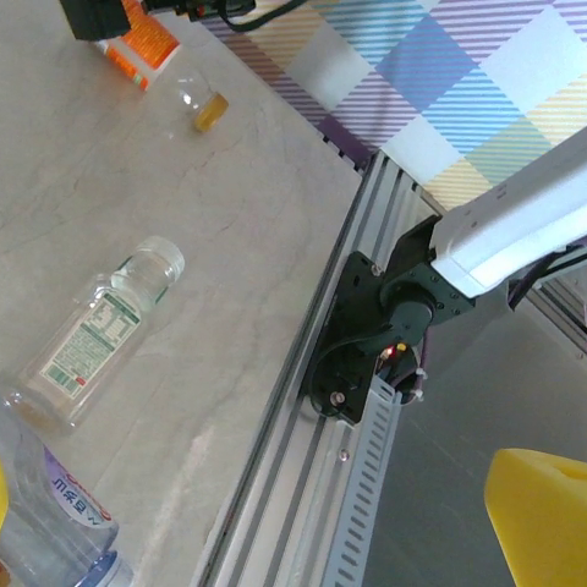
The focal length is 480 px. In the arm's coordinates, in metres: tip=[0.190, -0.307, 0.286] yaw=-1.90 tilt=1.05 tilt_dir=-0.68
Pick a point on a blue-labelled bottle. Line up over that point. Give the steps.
Blue-labelled bottle: pixel (32, 482)
Where the gripper would land: (34, 528)
Error right in the image ≈ -0.005 m
Error up in the image ≈ 0.024 m
Image right, in the arm's axes = (cos(yaw), sin(yaw)) = (cos(-1.90), sin(-1.90)) = (-0.323, -0.946)
Image up, in the arm's axes = (-sin(yaw), cos(yaw)) = (0.946, -0.323)
Move = error right × image right + error up × image up = -0.005 × (-0.323, -0.946) + 0.024 × (0.946, -0.323) = (0.024, -0.003) m
Target = tip + move = (0.190, -0.307) + (0.024, -0.003) = (0.214, -0.310) m
Length of the move = √(0.024² + (-0.003)²) = 0.024 m
Lined up before the move (within 0.02 m)? 0.024 ≥ 0.02, so no
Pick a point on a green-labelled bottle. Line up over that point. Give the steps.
Green-labelled bottle: pixel (95, 336)
Where the gripper would land: (34, 528)
Error right in the image ≈ 0.014 m
Error up in the image ≈ 0.110 m
Image right, in the arm's axes = (cos(yaw), sin(yaw)) = (cos(-1.90), sin(-1.90)) = (-0.323, -0.946)
Image up, in the arm's axes = (-sin(yaw), cos(yaw)) = (0.946, -0.323)
Move = error right × image right + error up × image up = 0.014 × (-0.323, -0.946) + 0.110 × (0.946, -0.323) = (0.100, -0.049) m
Target = tip + move = (0.190, -0.307) + (0.100, -0.049) = (0.290, -0.356) m
Length of the move = √(0.100² + (-0.049)²) = 0.111 m
Lined up before the move (within 0.02 m)? 0.111 ≥ 0.02, so no
